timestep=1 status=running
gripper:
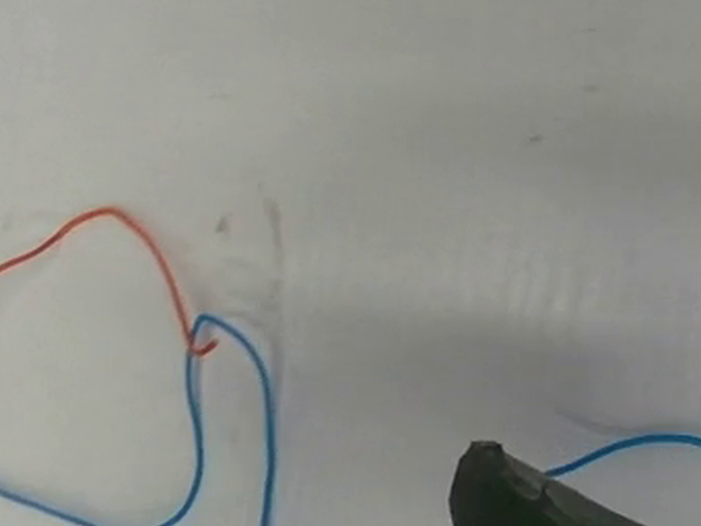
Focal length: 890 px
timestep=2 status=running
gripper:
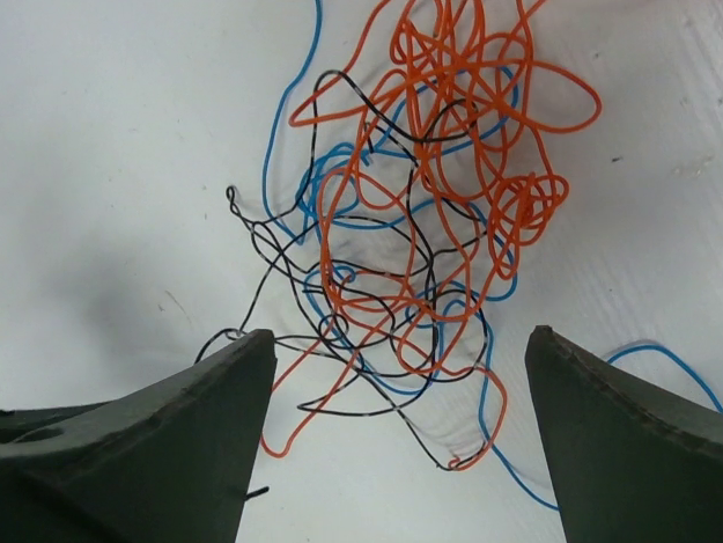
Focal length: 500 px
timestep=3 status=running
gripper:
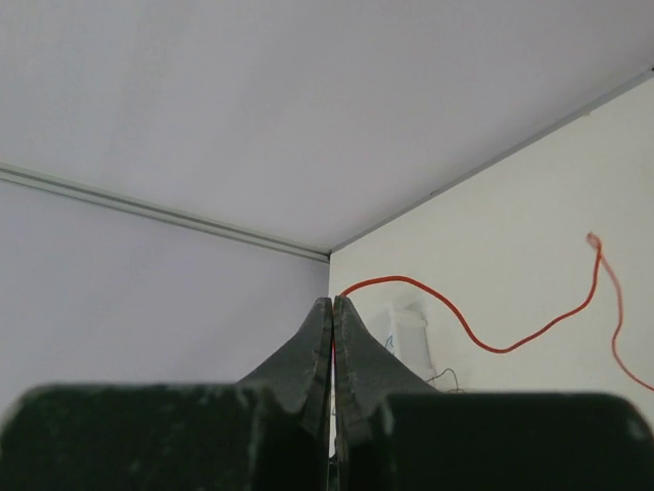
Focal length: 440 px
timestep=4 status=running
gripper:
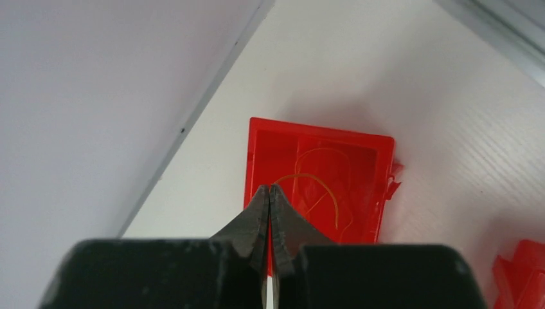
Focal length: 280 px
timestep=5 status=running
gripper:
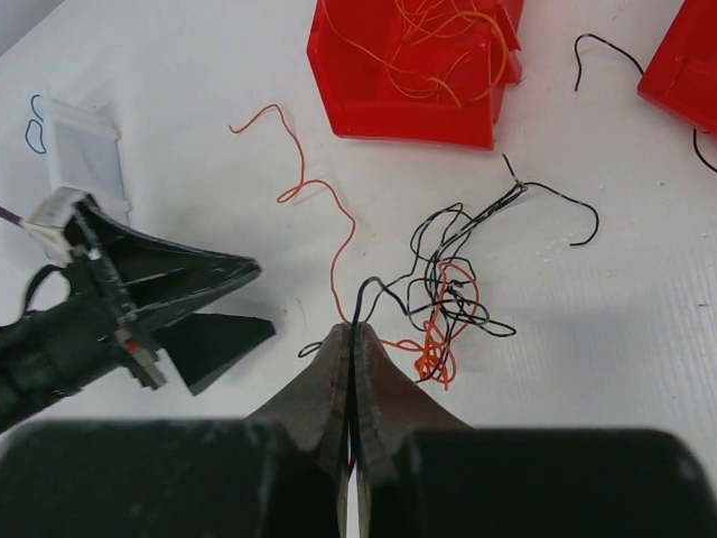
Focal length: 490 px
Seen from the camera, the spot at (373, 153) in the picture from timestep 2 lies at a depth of 9 inches.
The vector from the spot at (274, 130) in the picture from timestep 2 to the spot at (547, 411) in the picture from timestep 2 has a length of 7 inches.
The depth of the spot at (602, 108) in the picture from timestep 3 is 23 inches.
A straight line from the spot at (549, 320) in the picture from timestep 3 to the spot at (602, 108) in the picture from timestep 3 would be 12 inches long.
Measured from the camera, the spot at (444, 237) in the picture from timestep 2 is 9 inches away.
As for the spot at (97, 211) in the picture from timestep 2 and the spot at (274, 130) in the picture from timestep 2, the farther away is the spot at (97, 211) in the picture from timestep 2.
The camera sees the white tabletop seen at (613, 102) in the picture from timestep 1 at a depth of 9 inches.
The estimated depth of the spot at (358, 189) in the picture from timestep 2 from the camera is 10 inches.
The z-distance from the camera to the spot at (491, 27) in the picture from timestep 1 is 9 inches.
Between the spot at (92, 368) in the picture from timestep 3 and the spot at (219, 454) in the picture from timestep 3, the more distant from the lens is the spot at (92, 368) in the picture from timestep 3.
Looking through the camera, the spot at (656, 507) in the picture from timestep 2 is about 3 inches away.
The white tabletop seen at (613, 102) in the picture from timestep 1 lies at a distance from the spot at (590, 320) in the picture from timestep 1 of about 2 inches.
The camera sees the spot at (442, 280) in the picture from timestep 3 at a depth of 31 inches.
